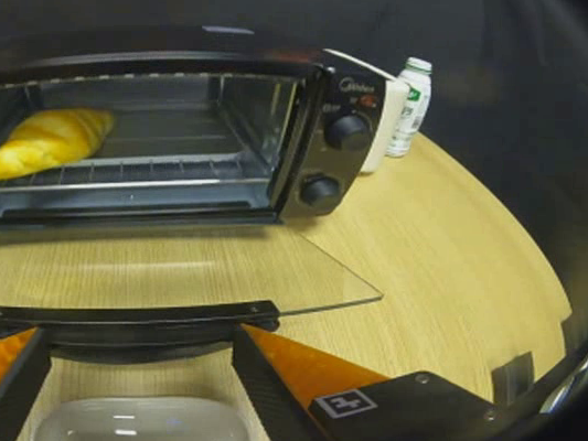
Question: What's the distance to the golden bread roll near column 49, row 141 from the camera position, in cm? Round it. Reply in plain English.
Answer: From the lens, the golden bread roll near column 49, row 141 is about 23 centimetres away.

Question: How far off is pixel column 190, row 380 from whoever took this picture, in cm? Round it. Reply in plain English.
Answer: In this image, the depth of pixel column 190, row 380 is roughly 21 centimetres.

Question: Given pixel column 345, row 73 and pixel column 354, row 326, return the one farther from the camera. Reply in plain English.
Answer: Checking pixel column 345, row 73 against pixel column 354, row 326, the farther from the camera turns out to be pixel column 354, row 326.

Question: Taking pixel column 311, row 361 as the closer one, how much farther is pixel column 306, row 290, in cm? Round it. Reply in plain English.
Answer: The extra depth of pixel column 306, row 290 over pixel column 311, row 361 is 18 centimetres.

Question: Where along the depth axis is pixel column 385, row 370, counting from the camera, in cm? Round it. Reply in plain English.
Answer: The camera sees pixel column 385, row 370 at a depth of 26 centimetres.

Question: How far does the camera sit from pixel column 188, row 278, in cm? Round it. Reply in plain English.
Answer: The distance between the camera and pixel column 188, row 278 comes out to 28 centimetres.

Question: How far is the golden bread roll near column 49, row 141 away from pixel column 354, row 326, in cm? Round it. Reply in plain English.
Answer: The golden bread roll near column 49, row 141 and pixel column 354, row 326 are 30 centimetres apart.

